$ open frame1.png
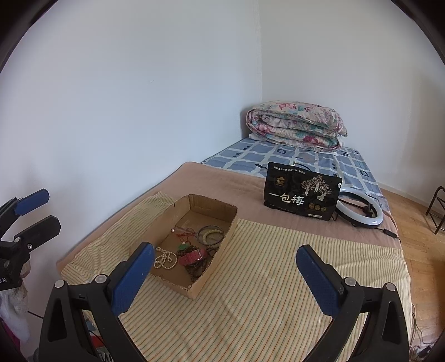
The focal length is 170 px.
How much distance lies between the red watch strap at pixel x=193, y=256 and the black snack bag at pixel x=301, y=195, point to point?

Approx. 36 cm

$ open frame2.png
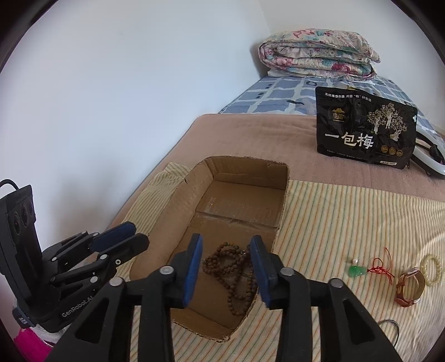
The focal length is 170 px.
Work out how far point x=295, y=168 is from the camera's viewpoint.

Approx. 32 cm

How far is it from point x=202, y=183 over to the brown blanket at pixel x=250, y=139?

Approx. 20 cm

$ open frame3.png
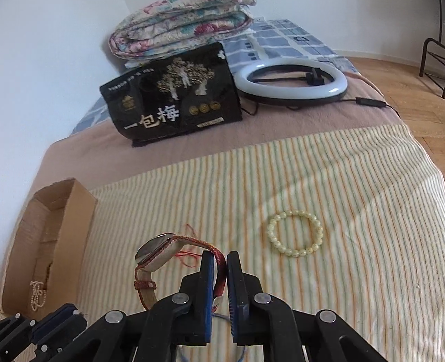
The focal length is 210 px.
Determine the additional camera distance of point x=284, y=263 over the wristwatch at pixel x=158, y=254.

Approx. 8 cm

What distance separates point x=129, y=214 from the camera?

Approx. 29 cm

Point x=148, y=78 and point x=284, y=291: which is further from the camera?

Point x=148, y=78

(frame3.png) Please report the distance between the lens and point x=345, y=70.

Approx. 45 cm

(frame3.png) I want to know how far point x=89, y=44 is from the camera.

Approx. 74 cm

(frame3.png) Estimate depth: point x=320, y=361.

Approx. 4 cm

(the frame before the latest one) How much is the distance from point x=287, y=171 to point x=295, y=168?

Approx. 9 cm

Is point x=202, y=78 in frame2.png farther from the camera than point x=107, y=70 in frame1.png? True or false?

True

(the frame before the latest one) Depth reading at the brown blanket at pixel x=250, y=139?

Approx. 43 cm

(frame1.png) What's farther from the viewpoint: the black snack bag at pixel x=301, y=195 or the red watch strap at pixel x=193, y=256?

The black snack bag

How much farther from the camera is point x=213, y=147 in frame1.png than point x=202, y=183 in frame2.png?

67 cm

